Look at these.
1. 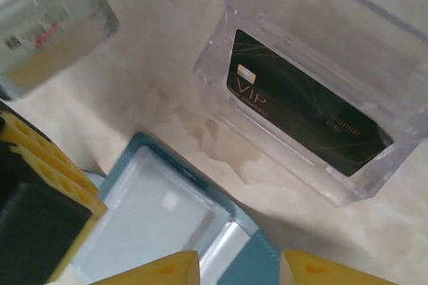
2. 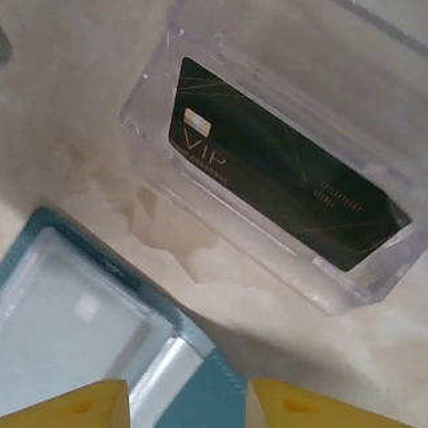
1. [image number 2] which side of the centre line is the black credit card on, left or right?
right
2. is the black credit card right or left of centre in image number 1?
right
